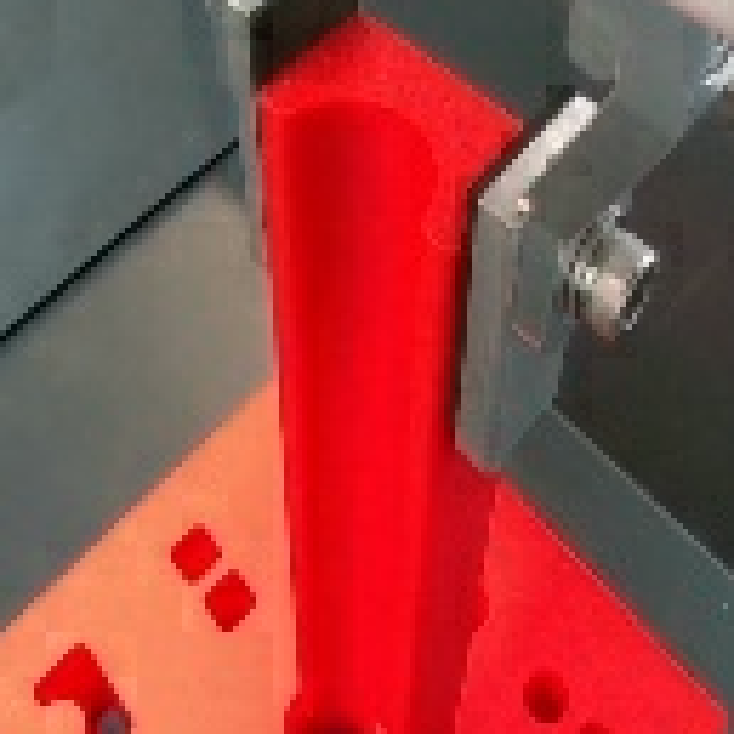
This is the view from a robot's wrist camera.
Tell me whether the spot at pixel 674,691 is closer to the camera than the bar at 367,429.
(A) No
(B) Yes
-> A
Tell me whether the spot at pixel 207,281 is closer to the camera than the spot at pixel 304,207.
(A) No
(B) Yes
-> A
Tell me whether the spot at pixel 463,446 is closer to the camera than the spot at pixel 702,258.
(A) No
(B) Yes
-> B
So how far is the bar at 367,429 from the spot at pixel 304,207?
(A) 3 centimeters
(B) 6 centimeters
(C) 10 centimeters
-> A
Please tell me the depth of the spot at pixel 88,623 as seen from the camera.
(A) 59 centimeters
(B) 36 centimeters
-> B
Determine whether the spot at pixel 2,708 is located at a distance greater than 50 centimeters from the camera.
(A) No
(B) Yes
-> A
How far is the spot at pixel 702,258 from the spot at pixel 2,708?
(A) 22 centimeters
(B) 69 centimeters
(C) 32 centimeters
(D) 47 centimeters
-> C
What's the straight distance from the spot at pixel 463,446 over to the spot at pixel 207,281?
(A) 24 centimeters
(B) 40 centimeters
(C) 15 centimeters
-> B
